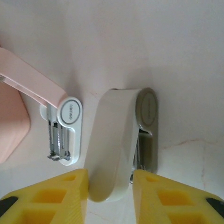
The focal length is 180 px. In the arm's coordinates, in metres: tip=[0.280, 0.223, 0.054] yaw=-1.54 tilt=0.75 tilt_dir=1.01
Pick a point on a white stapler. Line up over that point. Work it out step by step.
White stapler: at (116, 140)
Spot straight below the gripper: (110, 177)
Error right in the picture ≈ 0.000 m
Error up in the picture ≈ 0.019 m
Picture right, in the arm's axes = (cos(yaw), sin(yaw)) = (cos(-1.54), sin(-1.54)) = (0.031, -1.000)
Picture up, in the arm's axes = (-sin(yaw), cos(yaw)) = (1.000, 0.031)
Move = error right × picture right + error up × picture up = 0.000 × (0.031, -1.000) + 0.019 × (1.000, 0.031) = (0.019, 0.001) m
Goal = tip + move = (0.280, 0.223) + (0.019, 0.001) = (0.299, 0.224) m
Distance to move = √(0.019² + 0.001²) = 0.019 m
Lined up before the move (within 0.02 m)? 0.019 < 0.02, so yes
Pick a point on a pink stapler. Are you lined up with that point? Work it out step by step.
Pink stapler: at (65, 123)
Spot straight below the gripper: (110, 177)
Error right in the picture ≈ -0.063 m
Error up in the picture ≈ 0.020 m
Picture right, in the arm's axes = (cos(yaw), sin(yaw)) = (cos(-1.54), sin(-1.54)) = (0.031, -1.000)
Picture up, in the arm's axes = (-sin(yaw), cos(yaw)) = (1.000, 0.031)
Move = error right × picture right + error up × picture up = -0.063 × (0.031, -1.000) + 0.020 × (1.000, 0.031) = (0.018, 0.064) m
Goal = tip + move = (0.280, 0.223) + (0.018, 0.064) = (0.298, 0.287) m
Distance to move = √(0.018² + 0.064²) = 0.066 m
Lined up (within 0.02 m)? 0.066 ≥ 0.02, so no
